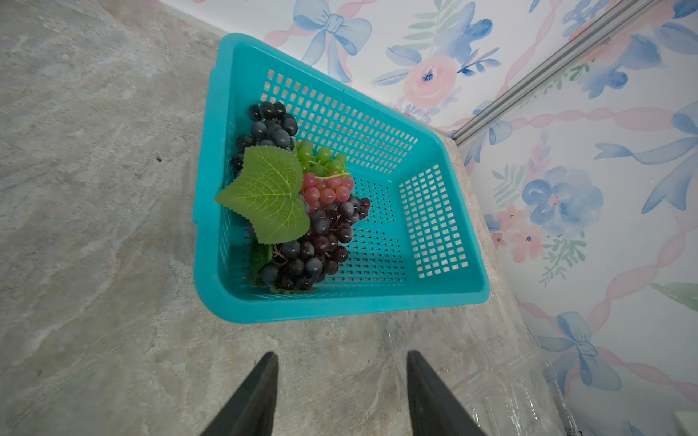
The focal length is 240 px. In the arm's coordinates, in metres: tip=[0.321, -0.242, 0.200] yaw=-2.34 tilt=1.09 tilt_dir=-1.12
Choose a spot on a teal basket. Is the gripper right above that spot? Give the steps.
Teal basket: pixel (413, 265)
Where the gripper would land: (237, 366)
Offset right in the picture: about 0.246 m
Offset up in the picture: about 0.137 m
Picture right, in the arm's axes = (cos(yaw), sin(yaw)) = (cos(-2.34), sin(-2.34)) = (-0.696, -0.718)
Picture up, in the arm's axes = (-sin(yaw), cos(yaw)) = (0.718, -0.696)
Move = offset right * picture right + offset up * picture up = 0.246 * (-0.696, -0.718) + 0.137 * (0.718, -0.696) = (-0.073, -0.272) m
Target = tip + move = (0.321, -0.242) + (-0.073, -0.272) = (0.248, -0.514) m
Distance to move = sqrt((-0.073)^2 + (-0.272)^2) = 0.282 m
Lined up (within 0.02 m)? 0.282 >= 0.02, so no
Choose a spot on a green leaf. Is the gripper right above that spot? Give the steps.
Green leaf: pixel (260, 194)
Where the gripper would land: (237, 366)
Offset right in the picture: about -0.029 m (as if seen from straight overhead; perspective puts the point's pixel right of the landing spot)
Offset up in the picture: about 0.107 m
Picture right, in the arm's axes = (cos(yaw), sin(yaw)) = (cos(-2.34), sin(-2.34)) = (-0.696, -0.718)
Picture up, in the arm's axes = (-sin(yaw), cos(yaw)) = (0.718, -0.696)
Move = offset right * picture right + offset up * picture up = -0.029 * (-0.696, -0.718) + 0.107 * (0.718, -0.696) = (0.097, -0.054) m
Target = tip + move = (0.321, -0.242) + (0.097, -0.054) = (0.418, -0.296) m
Distance to move = sqrt(0.097^2 + (-0.054)^2) = 0.111 m
Lined up (within 0.02 m)? 0.111 >= 0.02, so no
